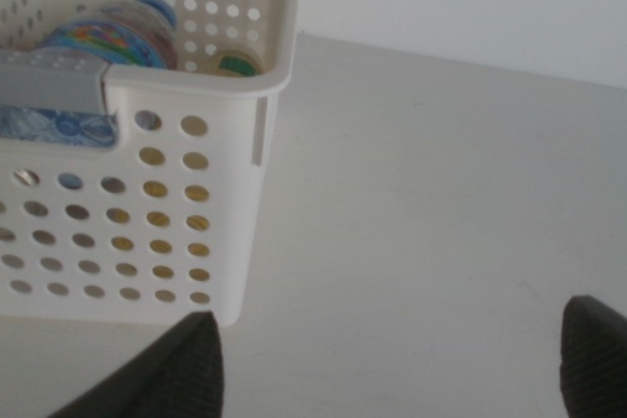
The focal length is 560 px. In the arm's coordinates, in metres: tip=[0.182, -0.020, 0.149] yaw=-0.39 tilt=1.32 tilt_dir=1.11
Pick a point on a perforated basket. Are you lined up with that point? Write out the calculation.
Perforated basket: at (121, 249)
Going straight down, the gripper lands: below the picture
Error right in the picture ≈ -0.098 m
Error up in the picture ≈ 0.112 m
Picture right, in the arm's axes = (cos(yaw), sin(yaw)) = (cos(-0.39), sin(-0.39)) = (0.925, -0.380)
Picture up, in the arm's axes = (-sin(yaw), cos(yaw)) = (0.380, 0.925)
Move = error right × picture right + error up × picture up = -0.098 × (0.925, -0.380) + 0.112 × (0.380, 0.925) = (-0.048, 0.141) m
Target = tip + move = (0.182, -0.020) + (-0.048, 0.141) = (0.134, 0.121) m
Distance to move = √((-0.048)² + 0.141²) = 0.149 m
Lined up (within 0.02 m)? 0.149 ≥ 0.02, so no
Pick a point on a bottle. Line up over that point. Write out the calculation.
Bottle: at (121, 32)
Going straight down, the gripper lands: below the picture
Error right in the picture ≈ -0.129 m
Error up in the picture ≈ 0.206 m
Picture right, in the arm's axes = (cos(yaw), sin(yaw)) = (cos(-0.39), sin(-0.39)) = (0.925, -0.380)
Picture up, in the arm's axes = (-sin(yaw), cos(yaw)) = (0.380, 0.925)
Move = error right × picture right + error up × picture up = -0.129 × (0.925, -0.380) + 0.206 × (0.380, 0.925) = (-0.041, 0.240) m
Target = tip + move = (0.182, -0.020) + (-0.041, 0.240) = (0.141, 0.220) m
Distance to move = √((-0.041)² + 0.240²) = 0.243 m
Lined up before the move (within 0.02 m)? 0.243 ≥ 0.02, so no
